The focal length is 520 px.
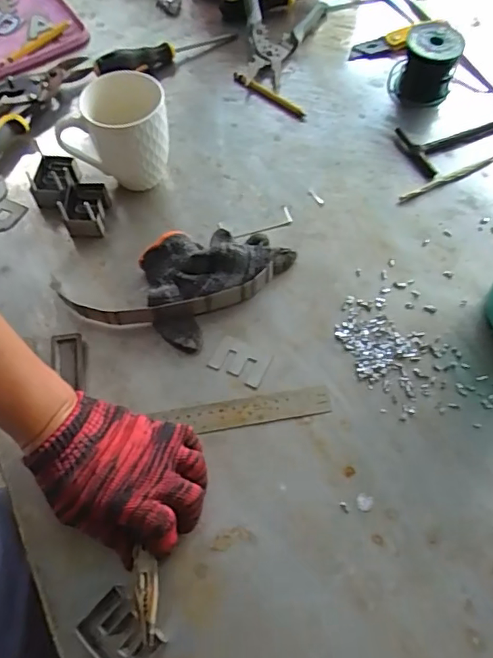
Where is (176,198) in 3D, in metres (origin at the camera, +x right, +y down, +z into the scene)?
(-0.081, -0.150, 0.595)

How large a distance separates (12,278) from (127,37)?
0.426 m

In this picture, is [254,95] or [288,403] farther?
[254,95]

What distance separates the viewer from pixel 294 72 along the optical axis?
703 mm

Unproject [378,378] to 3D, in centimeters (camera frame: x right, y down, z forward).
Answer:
(12.5, 4.7, 48.7)

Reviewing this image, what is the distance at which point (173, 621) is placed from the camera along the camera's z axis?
39.6 centimetres

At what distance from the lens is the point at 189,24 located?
73.9cm

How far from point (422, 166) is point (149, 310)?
36.8 cm

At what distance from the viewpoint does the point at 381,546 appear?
0.420 m

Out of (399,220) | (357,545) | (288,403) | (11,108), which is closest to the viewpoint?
(357,545)

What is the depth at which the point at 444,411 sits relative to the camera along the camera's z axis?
1.545ft

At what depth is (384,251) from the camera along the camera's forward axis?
55.8 centimetres

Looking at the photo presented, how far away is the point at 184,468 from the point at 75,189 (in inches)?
13.31

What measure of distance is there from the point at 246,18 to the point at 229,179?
1.055 ft

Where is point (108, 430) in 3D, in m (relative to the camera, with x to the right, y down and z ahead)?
(-0.113, 0.082, 0.422)

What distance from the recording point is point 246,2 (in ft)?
2.476

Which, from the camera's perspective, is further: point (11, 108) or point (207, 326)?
point (11, 108)

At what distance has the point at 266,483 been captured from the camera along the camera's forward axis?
44.2cm

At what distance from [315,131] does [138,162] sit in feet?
0.772

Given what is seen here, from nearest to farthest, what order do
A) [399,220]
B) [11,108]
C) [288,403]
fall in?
[288,403], [399,220], [11,108]

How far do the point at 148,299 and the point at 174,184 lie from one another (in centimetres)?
17.4

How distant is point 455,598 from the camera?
40.1 centimetres

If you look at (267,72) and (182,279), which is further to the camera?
(267,72)
